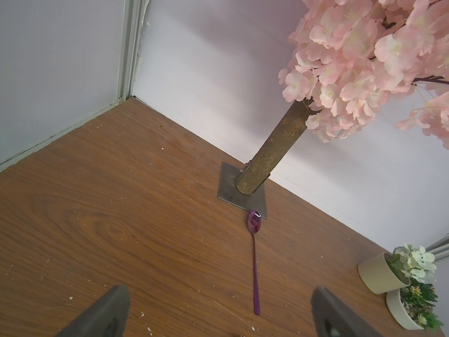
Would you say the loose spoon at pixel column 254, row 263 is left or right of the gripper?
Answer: Going by the photo, right.
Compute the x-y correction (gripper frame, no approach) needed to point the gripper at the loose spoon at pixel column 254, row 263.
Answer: It's 0.079m to the right and 0.242m down in the gripper's frame.
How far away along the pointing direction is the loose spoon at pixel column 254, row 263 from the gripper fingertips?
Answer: Approximately 0.232m.
